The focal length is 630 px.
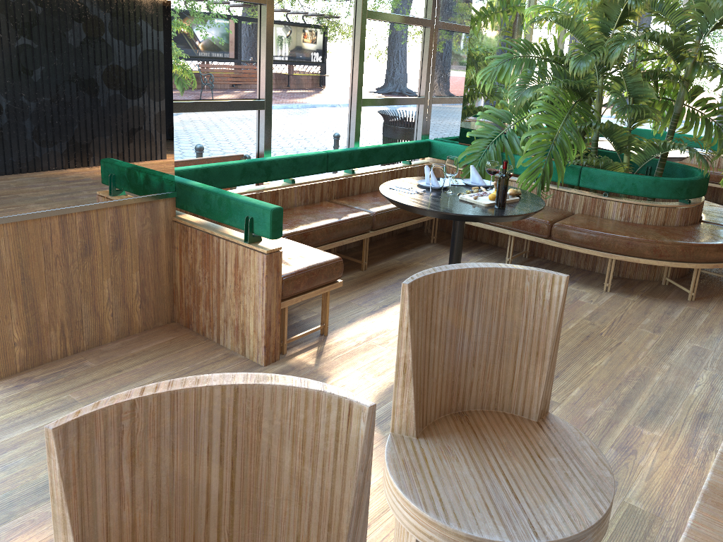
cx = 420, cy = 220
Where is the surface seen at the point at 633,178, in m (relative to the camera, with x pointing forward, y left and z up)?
(4.90, -1.66, 0.33)

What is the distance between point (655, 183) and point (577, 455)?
3.73 metres

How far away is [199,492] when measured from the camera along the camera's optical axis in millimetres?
1003

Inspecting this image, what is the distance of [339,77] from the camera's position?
16.4 feet

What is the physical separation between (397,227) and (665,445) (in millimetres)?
2614

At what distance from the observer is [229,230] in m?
3.36

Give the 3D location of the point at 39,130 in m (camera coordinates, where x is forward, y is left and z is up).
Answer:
(2.85, 1.74, 0.41)

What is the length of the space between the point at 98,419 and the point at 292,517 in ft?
1.15

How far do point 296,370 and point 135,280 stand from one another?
103cm

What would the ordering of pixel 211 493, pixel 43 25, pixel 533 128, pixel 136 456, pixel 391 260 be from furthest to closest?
1. pixel 533 128
2. pixel 391 260
3. pixel 43 25
4. pixel 211 493
5. pixel 136 456

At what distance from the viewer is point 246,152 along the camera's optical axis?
4401mm

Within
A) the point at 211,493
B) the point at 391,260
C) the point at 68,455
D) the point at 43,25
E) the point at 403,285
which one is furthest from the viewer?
the point at 391,260

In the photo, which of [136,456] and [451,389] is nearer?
[136,456]

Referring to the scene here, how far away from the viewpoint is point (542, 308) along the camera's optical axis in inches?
64.7

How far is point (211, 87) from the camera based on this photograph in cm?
405

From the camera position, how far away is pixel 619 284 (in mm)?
4945

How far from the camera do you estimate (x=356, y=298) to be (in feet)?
13.9

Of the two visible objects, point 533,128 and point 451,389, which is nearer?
point 451,389

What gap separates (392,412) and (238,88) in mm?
3215

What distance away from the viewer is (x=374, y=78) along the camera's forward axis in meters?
5.35

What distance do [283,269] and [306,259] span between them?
0.20m

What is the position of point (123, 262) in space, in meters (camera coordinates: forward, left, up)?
(3.33, 1.58, -0.22)
